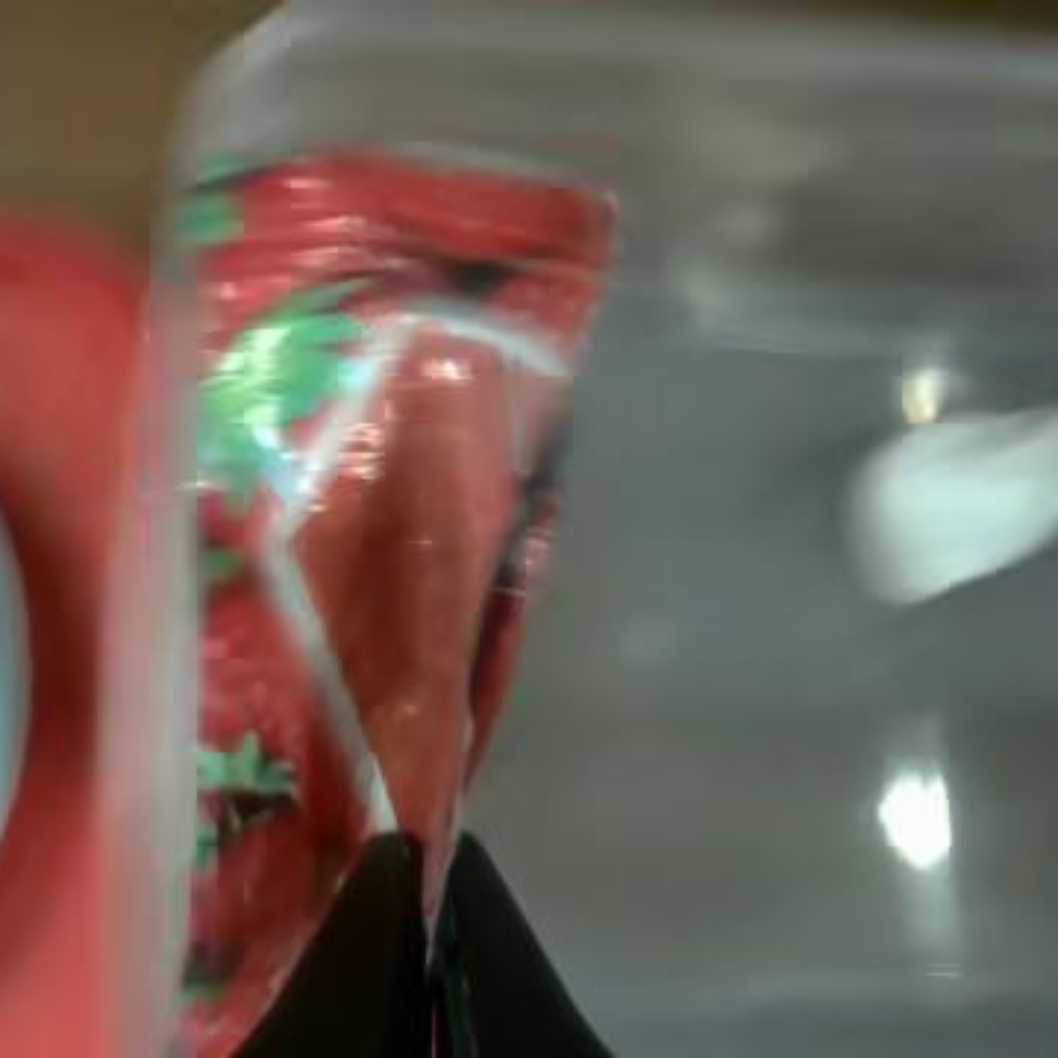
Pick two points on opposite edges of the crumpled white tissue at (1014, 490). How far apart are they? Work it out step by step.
Actual size ≈ 3.3 cm
Opposite edges: (985, 415), (1038, 548)
Size in pixels = √((1038 - 985)² + (548 - 415)²) = 143 px
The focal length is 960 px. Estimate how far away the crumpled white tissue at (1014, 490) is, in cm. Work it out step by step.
Depth = focal length × actual size / size in pixels = 960 × 3.3 / 143 = 22.2 cm
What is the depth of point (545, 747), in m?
0.236
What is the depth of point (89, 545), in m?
0.237
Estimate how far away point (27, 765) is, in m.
0.227
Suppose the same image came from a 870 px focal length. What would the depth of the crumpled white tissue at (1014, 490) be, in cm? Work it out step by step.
Depth = focal length × actual size / size in pixels = 870 × 3.3 / 143 = 20.1 cm
